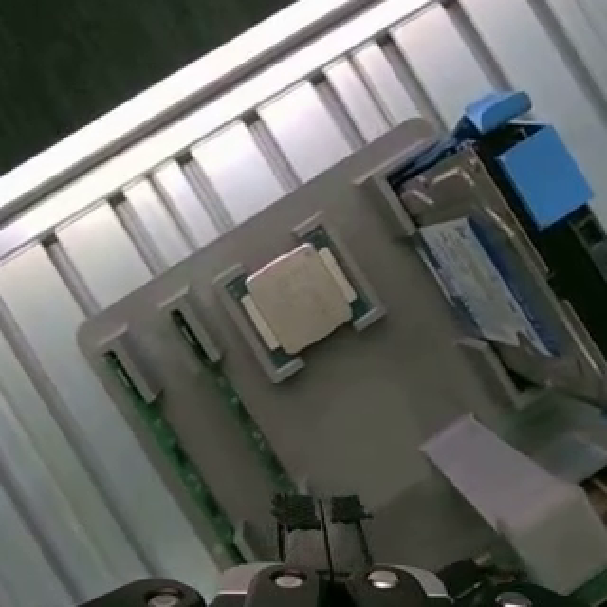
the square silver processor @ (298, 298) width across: 4.8 cm
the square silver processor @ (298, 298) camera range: 36.0 cm
